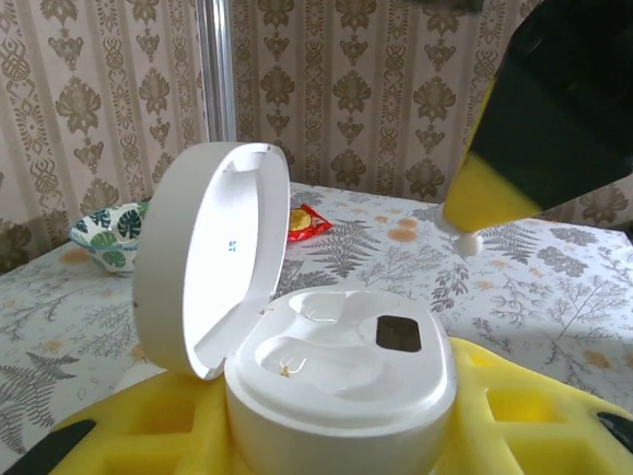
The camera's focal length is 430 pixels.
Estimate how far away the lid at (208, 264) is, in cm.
6.6
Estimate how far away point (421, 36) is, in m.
0.663
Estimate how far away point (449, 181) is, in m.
0.733
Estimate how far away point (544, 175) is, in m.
0.153
